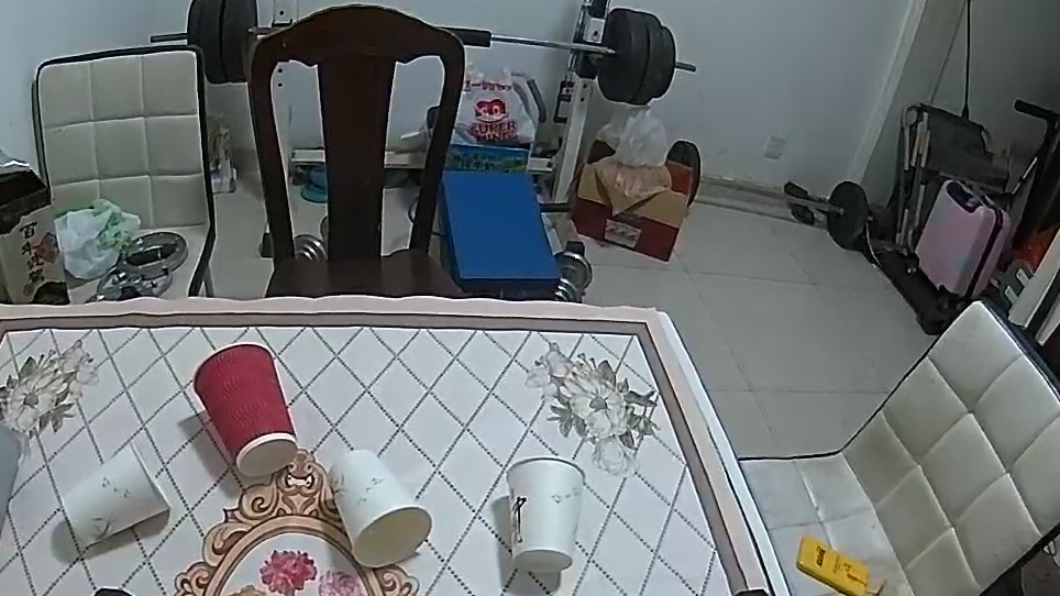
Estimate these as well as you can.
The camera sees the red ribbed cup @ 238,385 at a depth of 62.0 cm.
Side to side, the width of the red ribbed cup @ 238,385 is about 7.4 cm.
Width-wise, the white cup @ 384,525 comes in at 6.0 cm.
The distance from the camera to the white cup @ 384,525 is 54.9 cm.
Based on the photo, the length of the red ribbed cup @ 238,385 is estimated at 12.7 cm.
